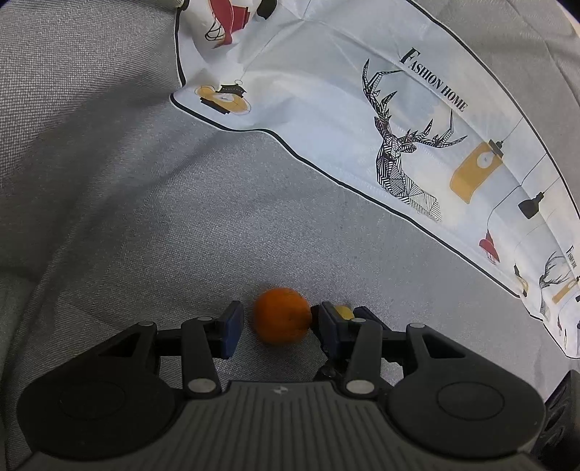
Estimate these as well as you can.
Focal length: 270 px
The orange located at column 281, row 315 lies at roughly 16 centimetres from the camera.
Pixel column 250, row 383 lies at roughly 6 centimetres from the camera.
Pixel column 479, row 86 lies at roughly 26 centimetres from the camera.
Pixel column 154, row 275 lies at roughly 16 centimetres from the camera.
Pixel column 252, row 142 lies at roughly 24 centimetres from the camera.
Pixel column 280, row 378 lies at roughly 17 centimetres from the camera.
